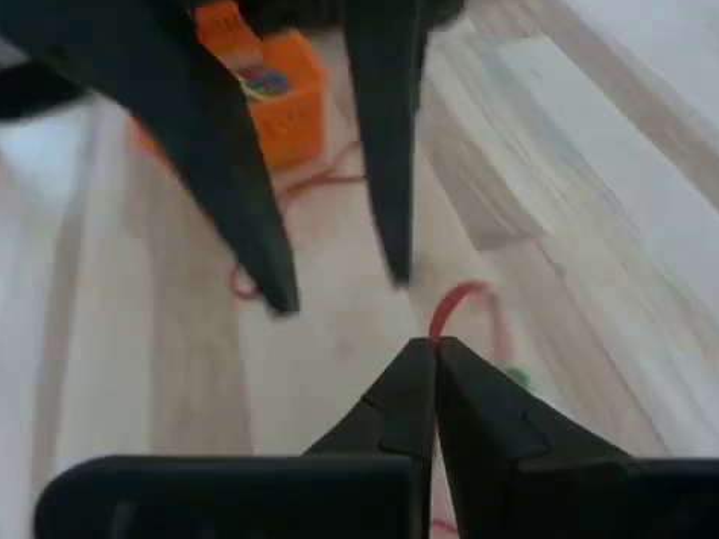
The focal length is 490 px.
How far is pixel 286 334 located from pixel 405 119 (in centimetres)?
17.2

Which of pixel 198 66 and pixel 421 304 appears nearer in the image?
pixel 198 66

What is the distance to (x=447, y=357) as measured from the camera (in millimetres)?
93

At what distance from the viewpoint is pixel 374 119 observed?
0.322ft

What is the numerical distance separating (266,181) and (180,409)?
0.153m

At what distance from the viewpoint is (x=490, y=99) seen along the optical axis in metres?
0.340

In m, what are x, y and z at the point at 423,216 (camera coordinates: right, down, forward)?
(0.037, -0.031, 0.285)

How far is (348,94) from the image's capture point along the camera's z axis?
366 millimetres

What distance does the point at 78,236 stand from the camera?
0.317 m

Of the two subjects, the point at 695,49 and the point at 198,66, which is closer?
the point at 198,66

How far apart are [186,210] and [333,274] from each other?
113 millimetres

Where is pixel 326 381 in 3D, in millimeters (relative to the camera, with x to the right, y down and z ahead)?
(-15, 53, 232)

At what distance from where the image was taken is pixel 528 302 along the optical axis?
240 mm

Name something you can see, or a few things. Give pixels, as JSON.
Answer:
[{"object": "short red strand", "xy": [453, 305]}]

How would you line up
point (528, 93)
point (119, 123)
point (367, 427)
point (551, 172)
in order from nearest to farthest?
point (367, 427)
point (551, 172)
point (528, 93)
point (119, 123)

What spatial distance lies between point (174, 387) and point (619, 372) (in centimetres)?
20.8

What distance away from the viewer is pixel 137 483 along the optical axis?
1.43 inches

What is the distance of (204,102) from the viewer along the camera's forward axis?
0.104m
